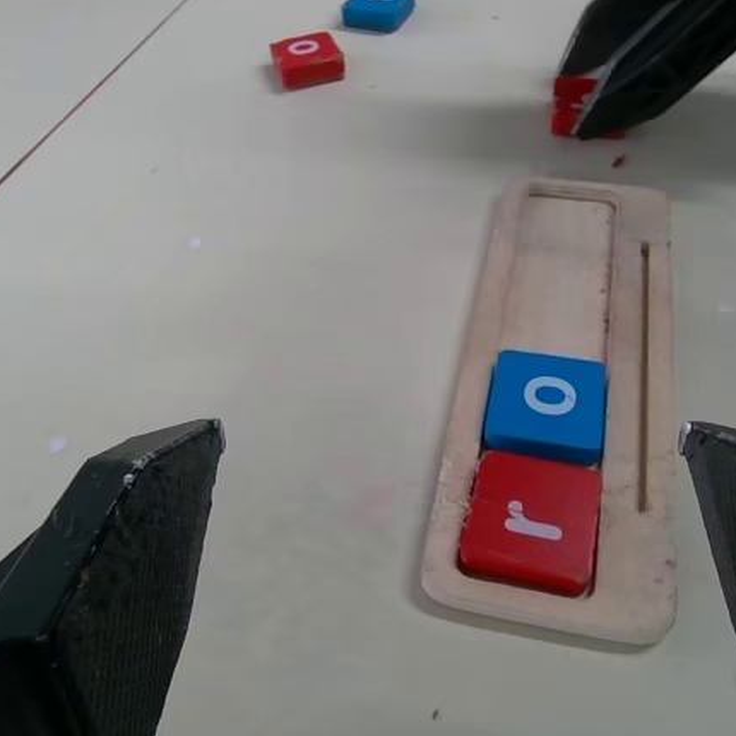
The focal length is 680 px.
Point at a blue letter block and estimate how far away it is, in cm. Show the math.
Pixel: (546, 406)
Edge pixels: (490, 396), (605, 416)
Apparent size = sqrt((605 - 490)**2 + (416 - 396)**2) = 117 px
True size ~ 3.1 cm
Distance from the camera = focal length * true size / apparent size = 680 * 3.1 / 117 = 18.0 cm
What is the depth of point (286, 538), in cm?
17.4
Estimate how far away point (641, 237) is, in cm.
23.4
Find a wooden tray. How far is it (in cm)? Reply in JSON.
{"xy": [575, 273], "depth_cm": 22.7}
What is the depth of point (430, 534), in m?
0.17
